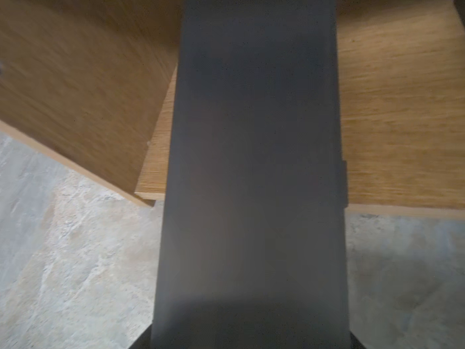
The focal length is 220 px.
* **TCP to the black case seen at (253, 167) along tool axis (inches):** 1
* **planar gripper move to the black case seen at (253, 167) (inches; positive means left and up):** +0, +2
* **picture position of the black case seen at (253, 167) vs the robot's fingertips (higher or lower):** higher
